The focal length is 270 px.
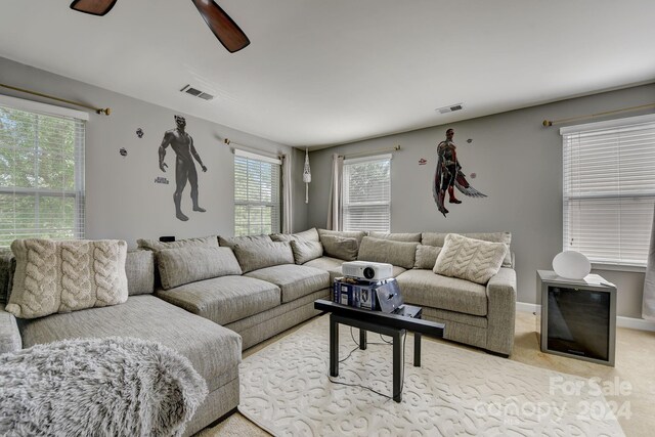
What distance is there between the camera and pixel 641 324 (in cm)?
264

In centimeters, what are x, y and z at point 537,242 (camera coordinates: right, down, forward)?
(236, 26, 307)

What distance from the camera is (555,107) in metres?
2.98

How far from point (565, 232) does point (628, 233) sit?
1.54 feet

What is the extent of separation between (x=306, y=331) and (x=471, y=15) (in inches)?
107

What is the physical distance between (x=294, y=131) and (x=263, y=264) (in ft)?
6.48

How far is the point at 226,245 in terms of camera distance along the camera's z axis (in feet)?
9.75

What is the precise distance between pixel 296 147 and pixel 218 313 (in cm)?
341

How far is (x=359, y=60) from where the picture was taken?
216 centimetres

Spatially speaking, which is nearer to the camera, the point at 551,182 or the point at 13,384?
the point at 13,384

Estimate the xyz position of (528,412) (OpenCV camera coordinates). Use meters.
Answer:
(1.13, 1.09, 1.54)

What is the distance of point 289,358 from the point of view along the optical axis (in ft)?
6.90

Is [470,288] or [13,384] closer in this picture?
[13,384]

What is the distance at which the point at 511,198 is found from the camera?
3.21m

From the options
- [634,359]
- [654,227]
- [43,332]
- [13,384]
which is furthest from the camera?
[654,227]

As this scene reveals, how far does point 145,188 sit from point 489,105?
12.6 feet

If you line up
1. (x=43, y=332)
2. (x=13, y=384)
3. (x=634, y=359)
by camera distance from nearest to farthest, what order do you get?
(x=13, y=384) → (x=43, y=332) → (x=634, y=359)

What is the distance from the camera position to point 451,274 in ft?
8.74

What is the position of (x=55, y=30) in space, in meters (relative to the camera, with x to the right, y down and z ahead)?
(-1.79, -1.24, 1.80)

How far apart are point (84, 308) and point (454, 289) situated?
2.70 m

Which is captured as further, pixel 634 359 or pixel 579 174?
pixel 579 174

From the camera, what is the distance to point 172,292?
218 centimetres

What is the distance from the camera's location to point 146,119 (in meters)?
2.89
